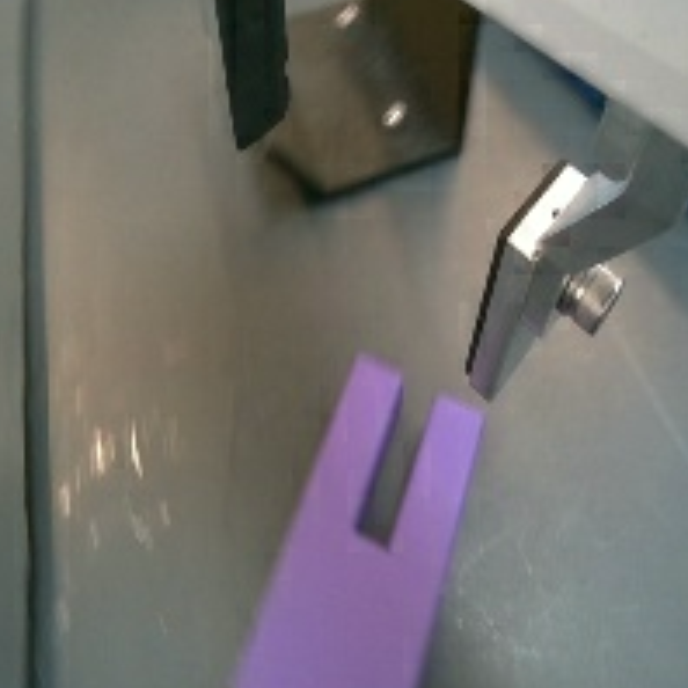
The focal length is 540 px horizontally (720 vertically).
Depth reading at the spot at column 533, row 151?
Close to 29.0 cm.

Tell me which of the spot at column 641, row 568 and the spot at column 67, row 304 is more distant from the lens.
My answer is the spot at column 67, row 304.

Of the spot at column 634, row 543 and the spot at column 356, row 682, which lies nearer to the camera?
The spot at column 356, row 682, by the look of it.

